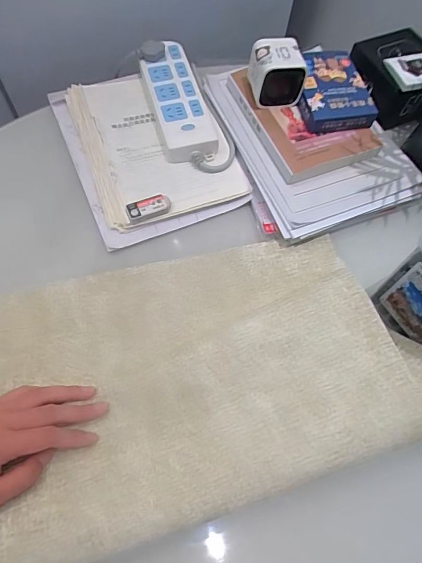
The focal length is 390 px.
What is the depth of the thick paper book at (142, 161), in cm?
56.9
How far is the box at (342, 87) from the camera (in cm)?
54.8
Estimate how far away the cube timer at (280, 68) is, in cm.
53.4
